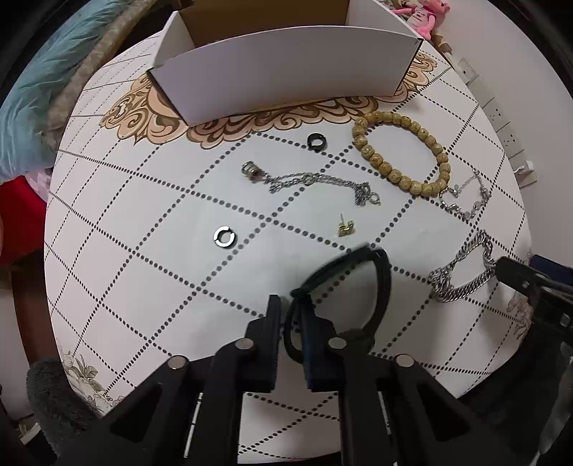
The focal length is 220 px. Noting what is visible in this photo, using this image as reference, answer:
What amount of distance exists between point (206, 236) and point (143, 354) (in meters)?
0.102

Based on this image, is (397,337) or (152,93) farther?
(152,93)

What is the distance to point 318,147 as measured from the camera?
0.138m

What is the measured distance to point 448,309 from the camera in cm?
12.2

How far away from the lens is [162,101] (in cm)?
14.9

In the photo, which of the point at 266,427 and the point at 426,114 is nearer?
the point at 266,427

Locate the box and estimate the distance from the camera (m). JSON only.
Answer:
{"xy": [283, 68], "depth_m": 0.125}

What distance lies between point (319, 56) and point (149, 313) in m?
0.220

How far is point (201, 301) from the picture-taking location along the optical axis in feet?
0.412

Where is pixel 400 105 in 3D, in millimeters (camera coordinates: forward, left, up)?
(144, -98, 119)

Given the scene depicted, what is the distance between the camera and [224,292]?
12.6 cm

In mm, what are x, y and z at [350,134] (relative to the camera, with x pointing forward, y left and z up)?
(139, -45, 78)

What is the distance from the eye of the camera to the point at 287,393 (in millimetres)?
117

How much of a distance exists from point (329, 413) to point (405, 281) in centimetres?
10.3

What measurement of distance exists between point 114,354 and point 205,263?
0.118 m

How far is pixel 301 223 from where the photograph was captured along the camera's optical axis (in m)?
0.131

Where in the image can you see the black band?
(362,287)

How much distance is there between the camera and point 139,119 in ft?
0.481

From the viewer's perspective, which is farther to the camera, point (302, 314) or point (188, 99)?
point (188, 99)

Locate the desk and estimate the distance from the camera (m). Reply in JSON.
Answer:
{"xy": [143, 287], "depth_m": 0.127}
